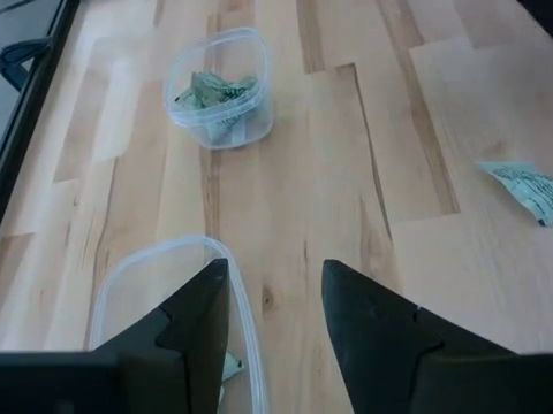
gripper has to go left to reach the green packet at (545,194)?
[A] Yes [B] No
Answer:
[B]
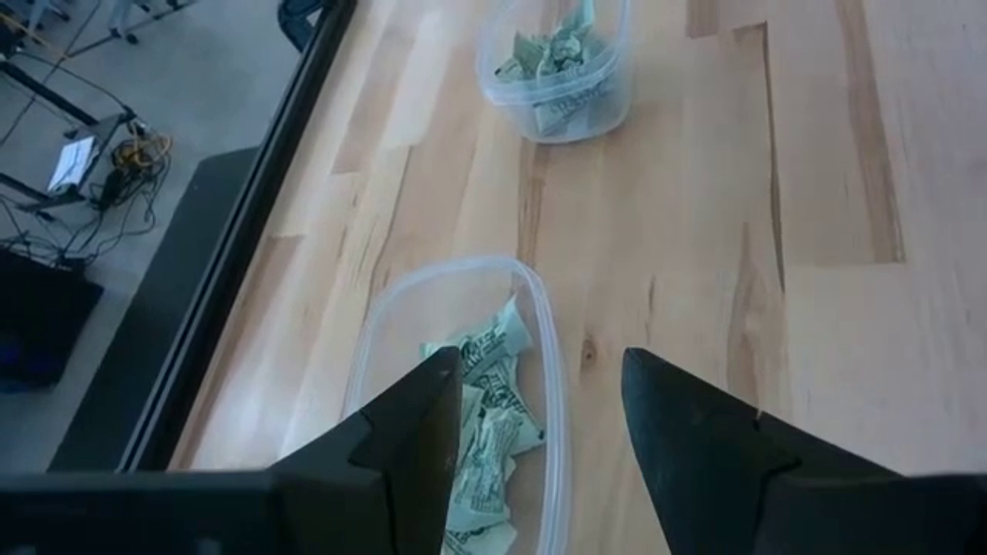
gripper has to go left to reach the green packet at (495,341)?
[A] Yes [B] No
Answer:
[A]
